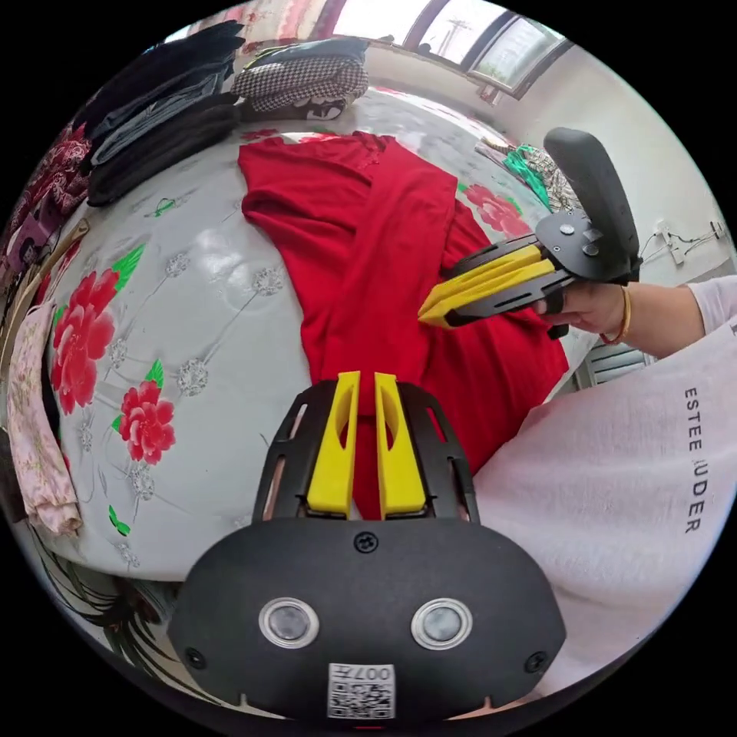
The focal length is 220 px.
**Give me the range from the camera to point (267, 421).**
Point (267, 421) is at a depth of 164 millimeters.

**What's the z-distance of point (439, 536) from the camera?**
The camera sees point (439, 536) at a depth of 46 millimeters.

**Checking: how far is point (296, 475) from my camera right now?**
By my estimate, point (296, 475) is 67 millimeters from the camera.

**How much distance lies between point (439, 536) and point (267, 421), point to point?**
Measured in 3D, the distance from point (439, 536) to point (267, 421) is 157 millimeters.

